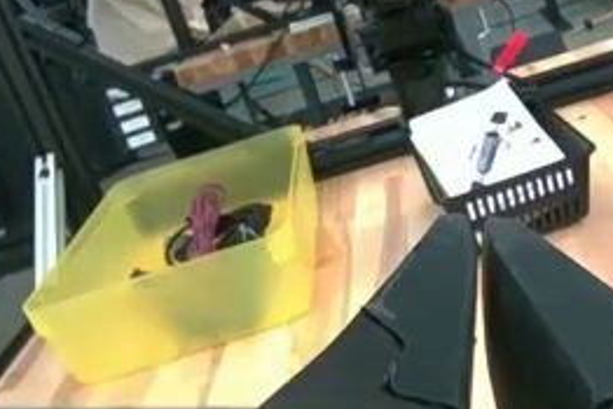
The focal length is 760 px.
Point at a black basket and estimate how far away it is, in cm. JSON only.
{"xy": [543, 197], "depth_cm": 49.7}
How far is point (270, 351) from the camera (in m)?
0.483
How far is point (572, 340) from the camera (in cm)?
6.9
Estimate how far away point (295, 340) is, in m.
0.487
